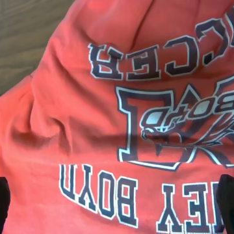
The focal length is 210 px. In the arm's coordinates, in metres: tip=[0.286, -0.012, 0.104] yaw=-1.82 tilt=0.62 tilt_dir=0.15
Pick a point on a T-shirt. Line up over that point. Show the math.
T-shirt: pixel (74, 117)
Where the gripper would land: (142, 167)
Gap right in the image: about -0.069 m
Gap up in the image: about 0.051 m
Image right, in the arm's axes = (cos(yaw), sin(yaw)) = (cos(-1.82), sin(-1.82)) = (-0.247, -0.969)
Image up, in the arm's axes = (-sin(yaw), cos(yaw)) = (0.969, -0.247)
Move = gap right * image right + gap up * image up = -0.069 * (-0.247, -0.969) + 0.051 * (0.969, -0.247) = (0.066, 0.054) m
Goal = tip + move = (0.286, -0.012) + (0.066, 0.054) = (0.352, 0.042) m
Length of the move = sqrt(0.066^2 + 0.054^2) = 0.085 m
Lined up before moving (within 0.02 m)? 0.085 >= 0.02, so no
